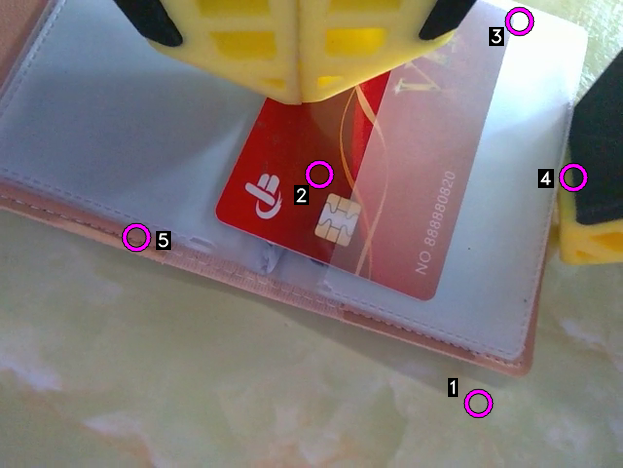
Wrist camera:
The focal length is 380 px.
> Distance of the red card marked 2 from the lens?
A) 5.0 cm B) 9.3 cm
B
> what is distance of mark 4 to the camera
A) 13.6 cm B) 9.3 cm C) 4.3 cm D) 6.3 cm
B
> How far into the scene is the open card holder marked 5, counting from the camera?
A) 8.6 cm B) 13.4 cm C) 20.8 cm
A
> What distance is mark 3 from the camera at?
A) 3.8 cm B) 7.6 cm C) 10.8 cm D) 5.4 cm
C
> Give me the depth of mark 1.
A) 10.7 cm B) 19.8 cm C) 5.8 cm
A
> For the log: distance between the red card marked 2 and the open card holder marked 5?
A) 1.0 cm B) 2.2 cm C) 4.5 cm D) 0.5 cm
C
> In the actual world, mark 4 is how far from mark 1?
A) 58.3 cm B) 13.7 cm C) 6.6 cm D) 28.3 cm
C
